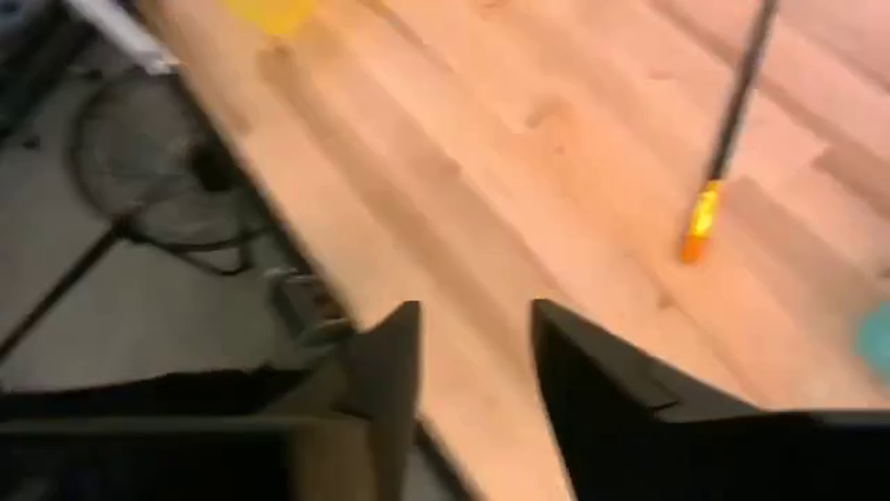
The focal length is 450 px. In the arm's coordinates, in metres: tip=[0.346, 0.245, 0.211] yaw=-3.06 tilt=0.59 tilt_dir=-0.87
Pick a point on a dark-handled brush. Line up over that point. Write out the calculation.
Dark-handled brush: pixel (697, 237)
Where the gripper would land: (573, 309)
Error right in the picture ≈ 0.078 m
Error up in the picture ≈ 0.047 m
Picture right, in the arm's axes = (cos(yaw), sin(yaw)) = (cos(-3.06), sin(-3.06)) = (-0.997, -0.082)
Picture up, in the arm's axes = (-sin(yaw), cos(yaw)) = (0.082, -0.997)
Move = error right · picture right + error up · picture up = 0.078 · (-0.997, -0.082) + 0.047 · (0.082, -0.997) = (-0.074, -0.053) m
Goal = tip + move = (0.346, 0.245) + (-0.074, -0.053) = (0.272, 0.192) m
Distance to move = √((-0.074)² + (-0.053)²) = 0.091 m
Lined up to begin with (within 0.02 m)? 0.091 ≥ 0.02, so no
